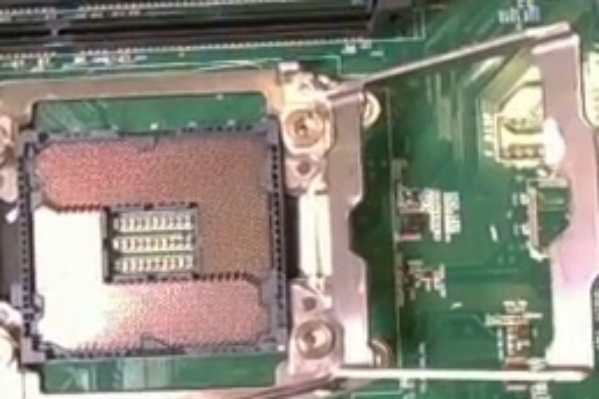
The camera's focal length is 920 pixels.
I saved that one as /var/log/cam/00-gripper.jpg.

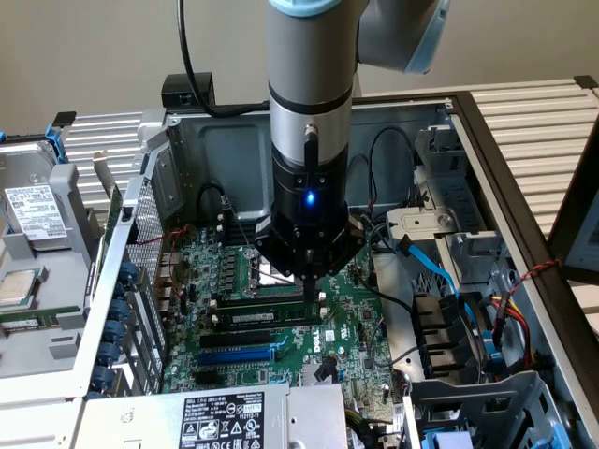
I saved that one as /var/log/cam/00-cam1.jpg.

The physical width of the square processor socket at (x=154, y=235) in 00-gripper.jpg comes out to 5.7 centimetres.
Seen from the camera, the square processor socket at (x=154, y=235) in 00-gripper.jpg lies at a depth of 20.5 centimetres.
